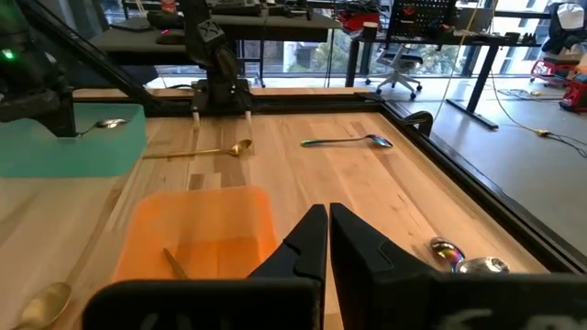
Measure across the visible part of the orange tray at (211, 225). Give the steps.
Actual size ~ 14.9 cm
Opposite edges: (126, 235), (272, 231)
Size in pixels = sqrt((272 - 126)**2 + (235 - 231)**2) = 146 px
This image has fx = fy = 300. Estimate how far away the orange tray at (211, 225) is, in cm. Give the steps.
Distance = focal length * actual size / size in pixels = 300 * 14.9 / 146 = 30.6 cm
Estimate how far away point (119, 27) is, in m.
1.057
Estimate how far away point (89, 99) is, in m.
0.645
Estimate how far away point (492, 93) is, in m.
3.597
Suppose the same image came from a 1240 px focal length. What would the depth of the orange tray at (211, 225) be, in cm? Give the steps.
Distance = focal length * actual size / size in pixels = 1240 * 14.9 / 146 = 126.5 cm
